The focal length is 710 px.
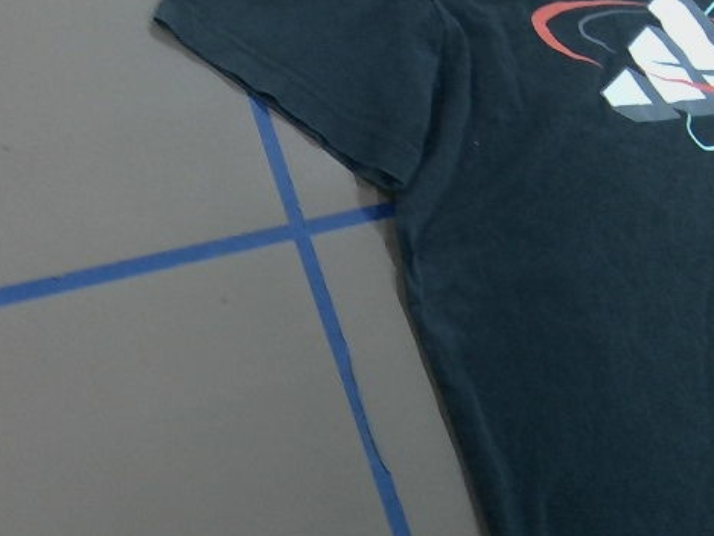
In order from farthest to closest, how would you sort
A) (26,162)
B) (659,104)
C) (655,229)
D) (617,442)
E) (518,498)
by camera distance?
(659,104)
(655,229)
(617,442)
(518,498)
(26,162)

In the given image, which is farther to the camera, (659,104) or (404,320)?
(659,104)

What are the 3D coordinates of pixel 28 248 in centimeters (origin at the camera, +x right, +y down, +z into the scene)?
(-14.9, -0.9, 31.2)

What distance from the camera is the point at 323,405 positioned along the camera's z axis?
0.341 m

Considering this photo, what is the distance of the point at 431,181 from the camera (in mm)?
397

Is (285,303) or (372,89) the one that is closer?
(285,303)

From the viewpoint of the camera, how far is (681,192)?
1.524 feet

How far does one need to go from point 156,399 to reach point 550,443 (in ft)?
0.671

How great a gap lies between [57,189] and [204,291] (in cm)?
8.4

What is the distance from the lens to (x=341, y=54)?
399 mm

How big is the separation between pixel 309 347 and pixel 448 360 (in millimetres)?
74

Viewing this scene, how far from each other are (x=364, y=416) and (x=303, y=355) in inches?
1.67

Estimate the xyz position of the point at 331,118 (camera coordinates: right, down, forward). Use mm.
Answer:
(-14, -81, 386)

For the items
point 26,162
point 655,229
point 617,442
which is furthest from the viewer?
point 655,229

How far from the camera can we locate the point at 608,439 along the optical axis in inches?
15.41

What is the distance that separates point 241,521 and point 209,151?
0.592 ft

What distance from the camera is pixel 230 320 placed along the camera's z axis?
1.105 ft

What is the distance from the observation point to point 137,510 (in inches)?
11.73

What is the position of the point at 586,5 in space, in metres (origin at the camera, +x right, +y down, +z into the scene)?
(0.152, -0.174, 0.484)

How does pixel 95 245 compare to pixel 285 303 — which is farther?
pixel 285 303

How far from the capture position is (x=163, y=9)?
368mm

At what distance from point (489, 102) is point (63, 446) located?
30.0 centimetres

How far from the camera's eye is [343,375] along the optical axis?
350mm
